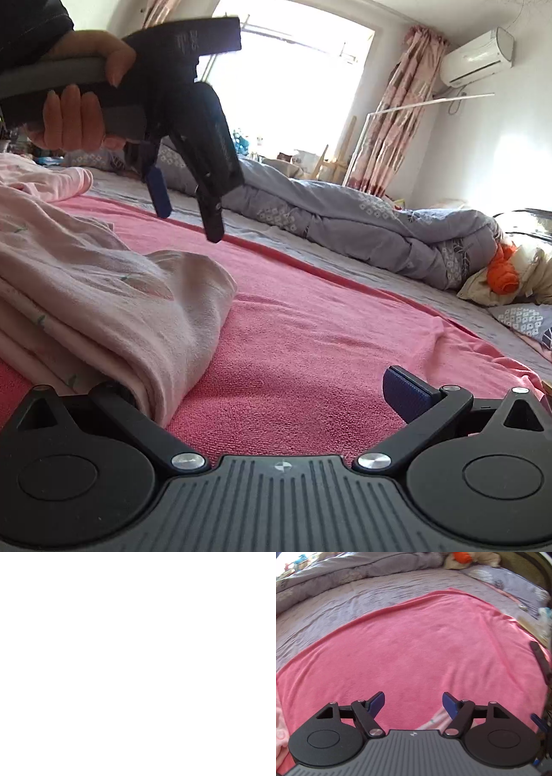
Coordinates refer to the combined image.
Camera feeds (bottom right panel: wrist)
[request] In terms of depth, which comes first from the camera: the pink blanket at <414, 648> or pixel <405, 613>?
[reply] The pink blanket at <414, 648>.
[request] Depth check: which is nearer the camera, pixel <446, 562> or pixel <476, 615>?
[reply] pixel <476, 615>
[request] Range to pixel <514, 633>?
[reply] That's 9.8 inches.
